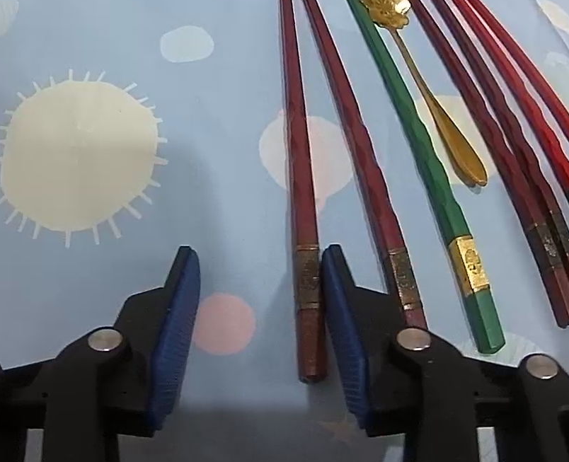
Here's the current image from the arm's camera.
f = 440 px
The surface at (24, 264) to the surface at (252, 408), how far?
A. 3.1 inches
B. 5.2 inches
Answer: A
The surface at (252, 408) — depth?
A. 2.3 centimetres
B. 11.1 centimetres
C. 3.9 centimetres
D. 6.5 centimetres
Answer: B
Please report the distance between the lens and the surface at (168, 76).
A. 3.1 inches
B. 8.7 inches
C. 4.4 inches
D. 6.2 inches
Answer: D
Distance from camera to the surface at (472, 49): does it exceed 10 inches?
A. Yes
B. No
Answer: B
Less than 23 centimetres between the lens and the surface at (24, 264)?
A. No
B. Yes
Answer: B
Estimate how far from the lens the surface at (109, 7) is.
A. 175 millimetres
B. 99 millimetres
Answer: A
